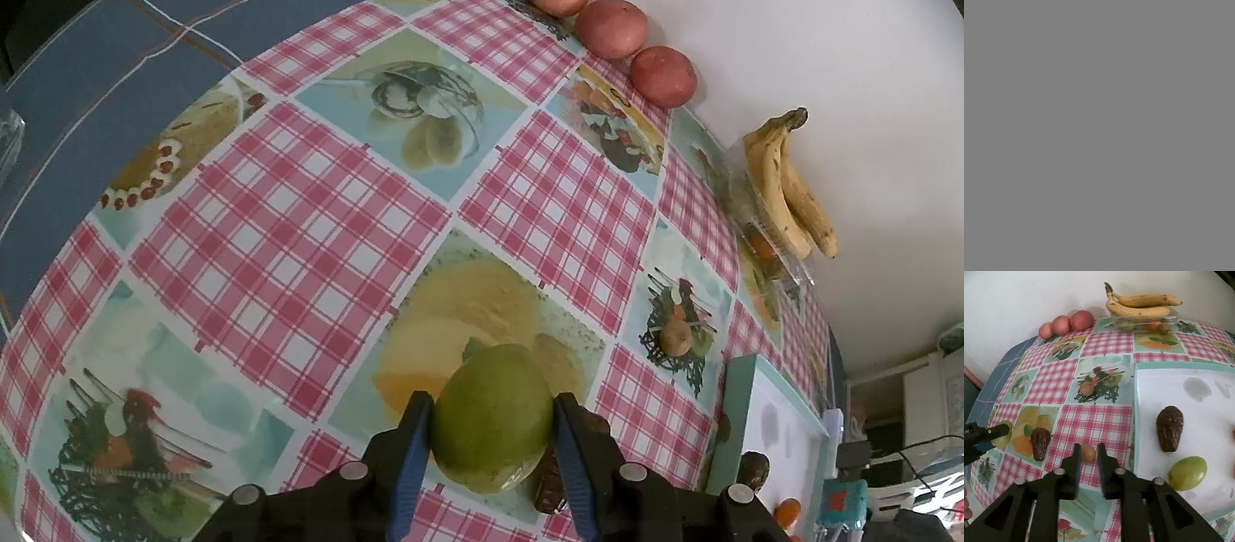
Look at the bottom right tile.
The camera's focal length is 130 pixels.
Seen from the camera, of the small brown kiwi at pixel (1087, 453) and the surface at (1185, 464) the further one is the small brown kiwi at pixel (1087, 453).
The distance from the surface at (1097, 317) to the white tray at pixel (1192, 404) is 0.44 m.
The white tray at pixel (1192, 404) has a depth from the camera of 0.16 m.
